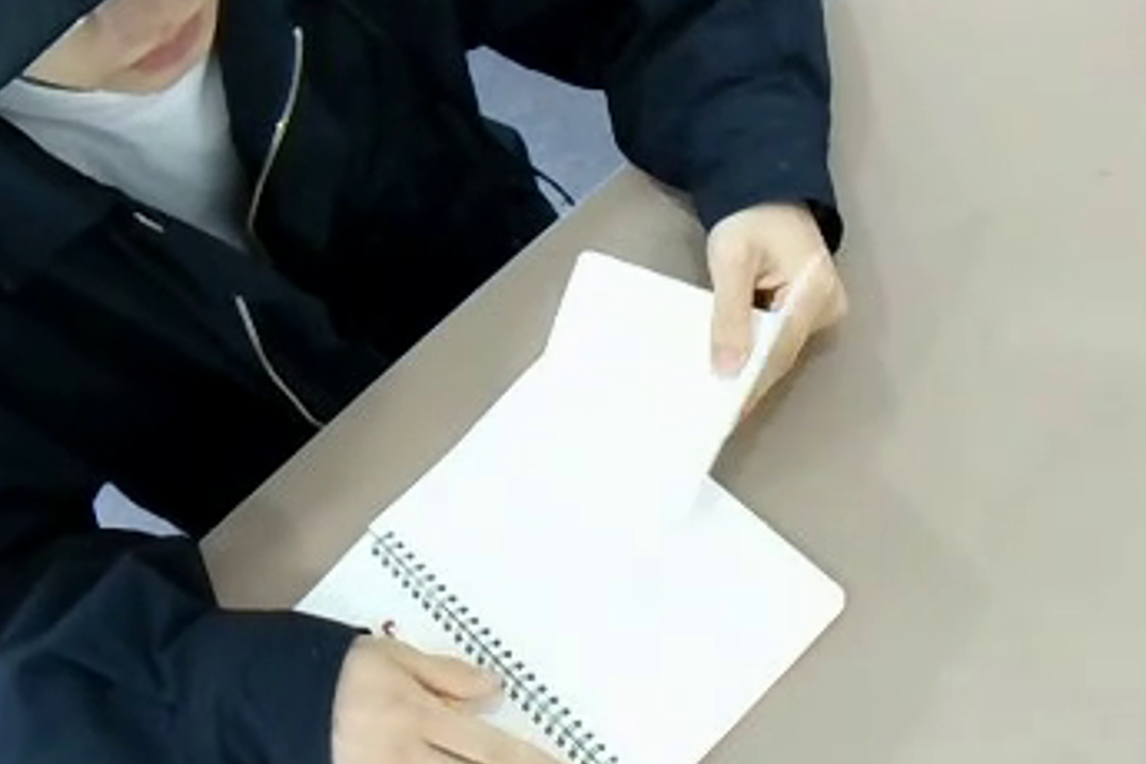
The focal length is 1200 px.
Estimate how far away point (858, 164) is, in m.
0.658
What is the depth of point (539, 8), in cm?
64.7
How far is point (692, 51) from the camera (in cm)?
62.1
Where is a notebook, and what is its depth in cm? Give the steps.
Pixel: (576, 556)
Edge pixels: (399, 499), (709, 750)
Size in pixels = √((709 − 399)² + (750 − 499)²) = 399 px
Actual size ≈ 21.0 cm
Distance from the camera = focal length × actual size ÷ size in pixels = 1200 × 21.0 ÷ 399 = 63.2 cm
